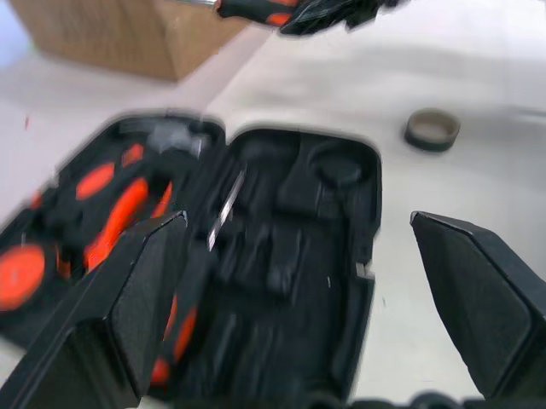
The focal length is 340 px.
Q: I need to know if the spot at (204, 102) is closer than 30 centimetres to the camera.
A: nope
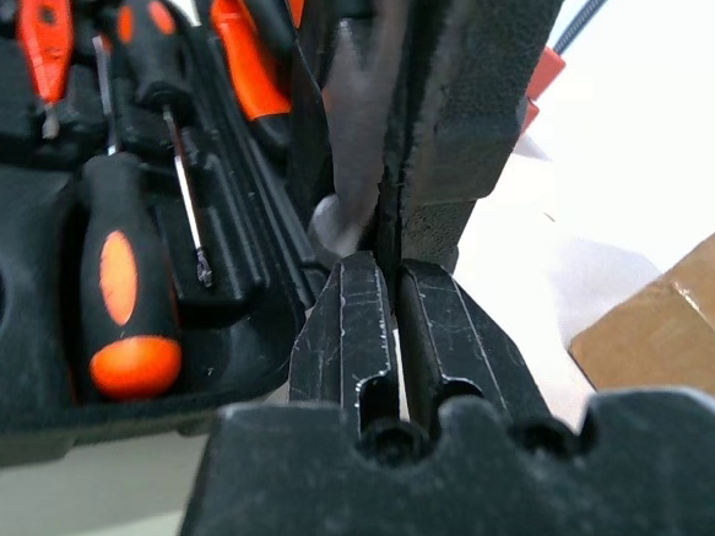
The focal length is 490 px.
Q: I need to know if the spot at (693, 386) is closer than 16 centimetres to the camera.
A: nope
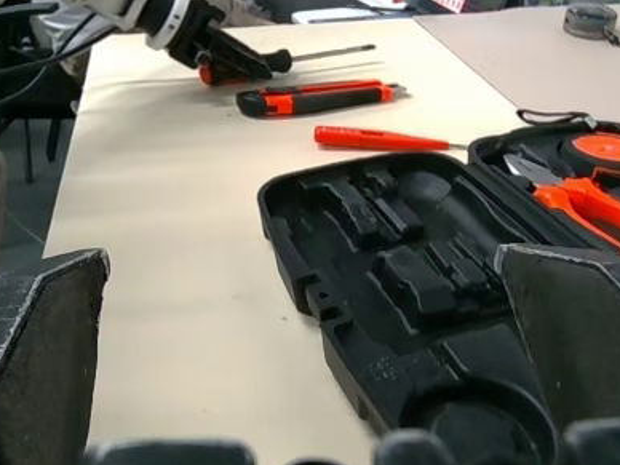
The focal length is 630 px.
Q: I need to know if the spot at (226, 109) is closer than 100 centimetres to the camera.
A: yep
